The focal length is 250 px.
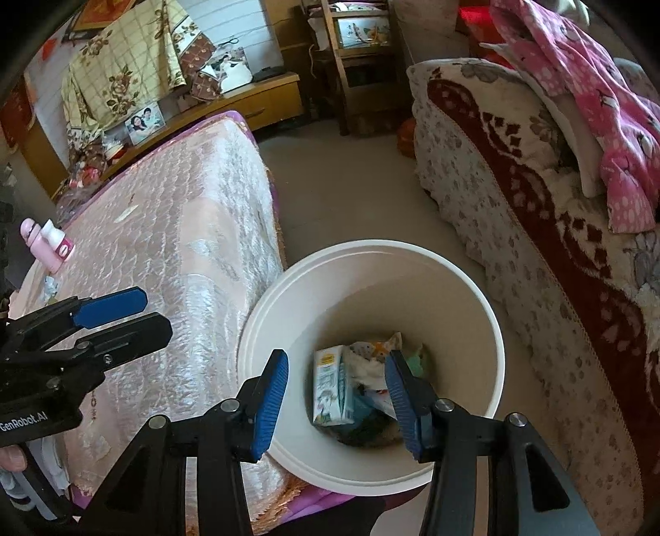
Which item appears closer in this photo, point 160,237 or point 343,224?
point 160,237

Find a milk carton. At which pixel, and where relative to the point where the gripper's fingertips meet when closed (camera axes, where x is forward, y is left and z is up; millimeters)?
[330, 387], offset (238, 4, -106)

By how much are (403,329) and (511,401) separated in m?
0.372

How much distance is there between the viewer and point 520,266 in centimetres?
40.6

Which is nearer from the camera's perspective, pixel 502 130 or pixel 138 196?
pixel 502 130

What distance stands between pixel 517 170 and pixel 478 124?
5.24 inches

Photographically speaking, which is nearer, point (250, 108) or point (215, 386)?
point (215, 386)

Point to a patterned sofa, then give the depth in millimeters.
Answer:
(536, 197), 289 millimeters

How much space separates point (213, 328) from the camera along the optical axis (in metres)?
0.196

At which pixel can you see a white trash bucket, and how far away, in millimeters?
(491, 330), 212 millimeters

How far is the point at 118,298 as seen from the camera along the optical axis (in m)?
0.128

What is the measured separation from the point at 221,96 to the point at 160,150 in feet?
3.124

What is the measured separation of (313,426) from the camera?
0.343 metres

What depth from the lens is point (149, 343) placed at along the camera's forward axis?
0.100m

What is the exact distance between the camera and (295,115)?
3.875ft

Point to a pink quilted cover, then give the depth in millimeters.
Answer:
(173, 231), 245 millimeters

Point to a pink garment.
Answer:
[597, 103]

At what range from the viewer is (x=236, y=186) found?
37.0 cm

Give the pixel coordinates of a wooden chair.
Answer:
(358, 53)

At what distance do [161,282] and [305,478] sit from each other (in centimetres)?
22.3

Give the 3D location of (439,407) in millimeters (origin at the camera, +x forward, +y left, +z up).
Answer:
(73, -35, -38)

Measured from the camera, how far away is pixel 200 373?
160 millimetres

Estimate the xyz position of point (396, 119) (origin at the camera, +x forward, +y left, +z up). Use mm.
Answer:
(1087, -337, 915)
